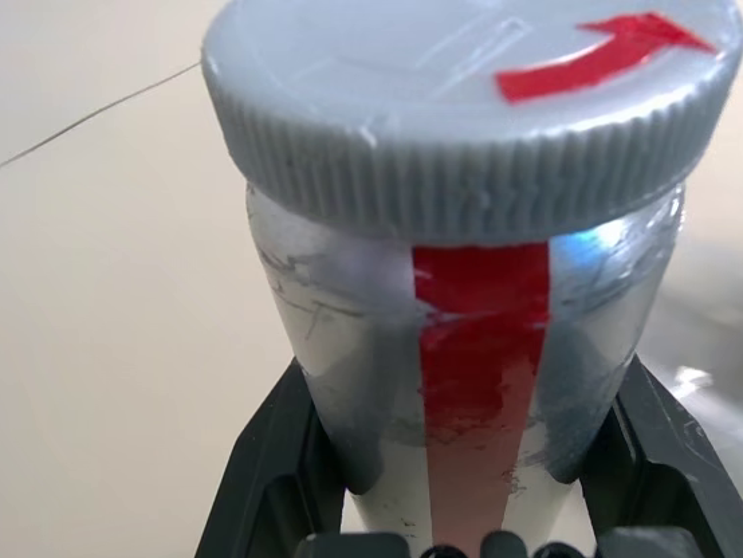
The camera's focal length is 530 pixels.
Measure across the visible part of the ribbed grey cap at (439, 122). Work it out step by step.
True size ≈ 4.8 cm
Endpoints: (220, 122), (716, 122)
Apparent size = 716 − 220 = 496 px
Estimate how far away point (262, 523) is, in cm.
7.5
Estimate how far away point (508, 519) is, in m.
0.090
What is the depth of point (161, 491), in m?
0.213
